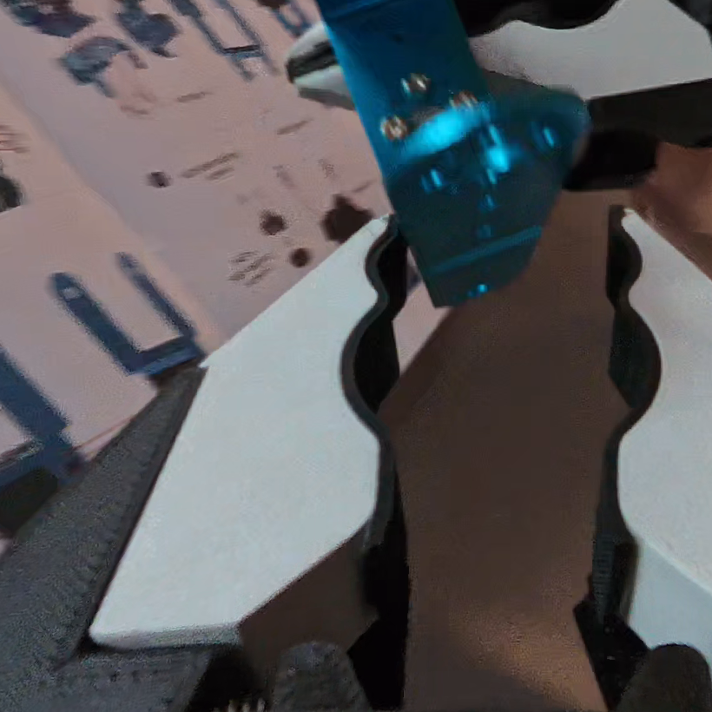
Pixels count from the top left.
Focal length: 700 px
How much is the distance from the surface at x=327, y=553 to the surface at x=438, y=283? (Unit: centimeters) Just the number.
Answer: 6.4
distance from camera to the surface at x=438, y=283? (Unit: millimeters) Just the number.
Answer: 126
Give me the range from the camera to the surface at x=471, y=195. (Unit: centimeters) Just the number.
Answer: 9.5
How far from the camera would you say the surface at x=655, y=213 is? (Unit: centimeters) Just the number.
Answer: 24.8
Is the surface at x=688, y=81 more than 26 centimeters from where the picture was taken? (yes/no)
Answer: No.
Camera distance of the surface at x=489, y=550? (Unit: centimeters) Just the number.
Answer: 24.6
